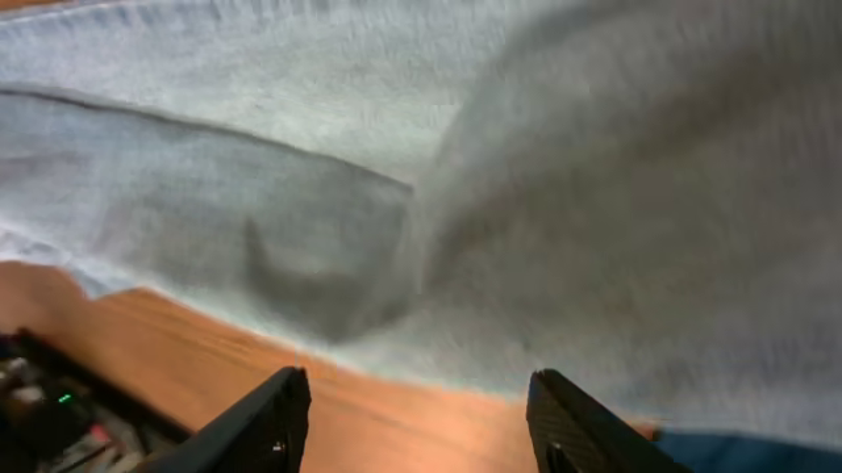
Is the grey-blue cloth at pixel 366,132 right of the gripper or left of it? Answer: left
How far forward is the grey-blue cloth at pixel 366,132, measured from the fingertips along where the gripper points? [centimeters] Answer: 12.9
